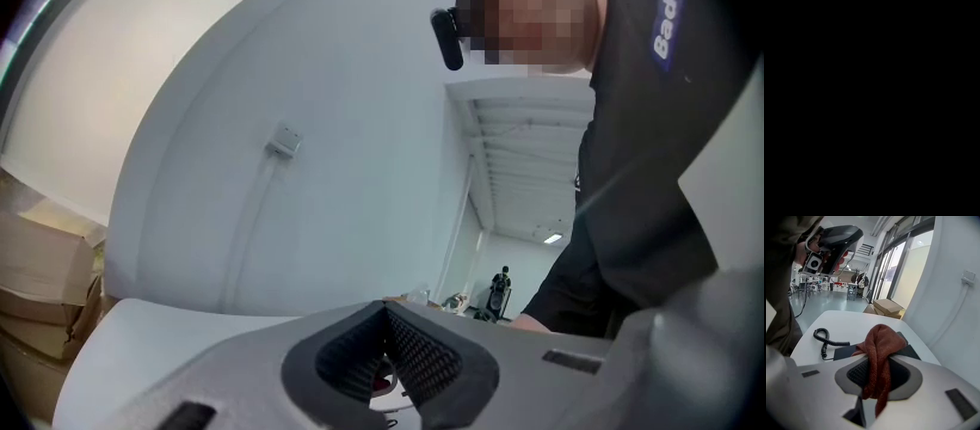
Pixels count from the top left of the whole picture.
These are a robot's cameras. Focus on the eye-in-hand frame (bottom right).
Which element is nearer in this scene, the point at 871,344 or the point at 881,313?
the point at 871,344

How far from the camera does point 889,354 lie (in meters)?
0.09

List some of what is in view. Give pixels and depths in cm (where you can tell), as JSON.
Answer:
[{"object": "cloth", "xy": [878, 341], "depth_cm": 10.4}, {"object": "cord", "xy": [824, 338]}, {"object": "phone", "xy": [912, 352]}]

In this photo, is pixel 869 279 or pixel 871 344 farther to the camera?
pixel 869 279

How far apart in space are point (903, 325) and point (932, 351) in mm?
279

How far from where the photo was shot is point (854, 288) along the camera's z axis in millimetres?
2687

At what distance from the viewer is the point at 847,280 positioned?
12.004 ft

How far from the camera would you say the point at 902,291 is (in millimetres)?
1030

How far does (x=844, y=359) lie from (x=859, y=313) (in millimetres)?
370

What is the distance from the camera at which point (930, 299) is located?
0.33 meters

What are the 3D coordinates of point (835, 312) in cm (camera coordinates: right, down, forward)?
(-23.4, -6.5, 35.7)

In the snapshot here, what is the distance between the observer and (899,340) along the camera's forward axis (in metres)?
0.10

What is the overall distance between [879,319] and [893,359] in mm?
349

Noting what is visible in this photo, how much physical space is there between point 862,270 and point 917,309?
459.6 centimetres

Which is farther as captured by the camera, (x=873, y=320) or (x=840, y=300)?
(x=840, y=300)

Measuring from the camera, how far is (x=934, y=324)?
0.31 meters

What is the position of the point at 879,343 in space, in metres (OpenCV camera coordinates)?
(0.011, 0.035, 0.102)

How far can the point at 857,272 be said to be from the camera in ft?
11.00
